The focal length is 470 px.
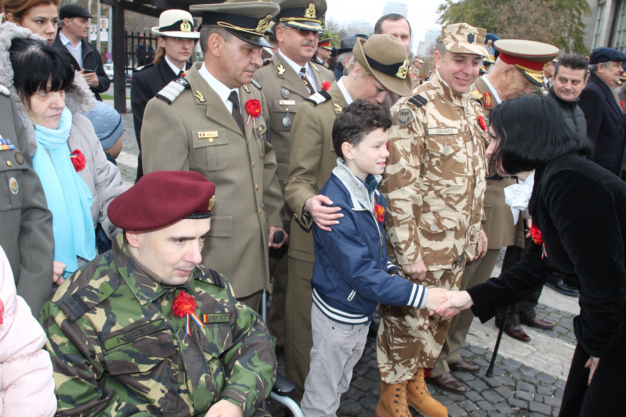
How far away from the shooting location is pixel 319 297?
8.49 feet

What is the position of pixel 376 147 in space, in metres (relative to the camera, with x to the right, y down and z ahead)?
(0.33, -0.32, 2.47)

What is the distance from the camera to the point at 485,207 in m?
3.58

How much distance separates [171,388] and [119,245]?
0.57m

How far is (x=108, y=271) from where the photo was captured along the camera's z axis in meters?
1.76

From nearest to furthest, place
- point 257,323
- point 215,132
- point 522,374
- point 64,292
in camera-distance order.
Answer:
point 64,292
point 257,323
point 215,132
point 522,374

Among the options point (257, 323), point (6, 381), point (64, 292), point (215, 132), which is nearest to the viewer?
point (6, 381)

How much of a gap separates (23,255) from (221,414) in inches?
40.6

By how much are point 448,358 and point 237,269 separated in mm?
1891

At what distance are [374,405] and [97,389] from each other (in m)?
2.03

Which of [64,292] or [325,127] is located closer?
[64,292]

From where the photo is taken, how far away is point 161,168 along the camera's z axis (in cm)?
241

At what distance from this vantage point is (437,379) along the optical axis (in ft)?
11.2

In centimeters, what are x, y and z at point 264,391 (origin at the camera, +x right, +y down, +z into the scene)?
(-19, 73, 189)

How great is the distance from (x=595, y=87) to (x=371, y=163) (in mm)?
4540

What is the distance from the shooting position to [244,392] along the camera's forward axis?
1812 mm

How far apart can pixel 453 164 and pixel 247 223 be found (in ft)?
4.21

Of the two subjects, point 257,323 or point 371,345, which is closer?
point 257,323

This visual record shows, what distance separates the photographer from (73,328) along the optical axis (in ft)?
5.29

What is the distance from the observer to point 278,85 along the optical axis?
3578 millimetres

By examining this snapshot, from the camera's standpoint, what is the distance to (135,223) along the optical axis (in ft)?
5.49

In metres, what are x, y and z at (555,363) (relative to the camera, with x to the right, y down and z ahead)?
(1.98, 1.26, 3.87)

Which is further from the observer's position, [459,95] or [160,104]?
[459,95]
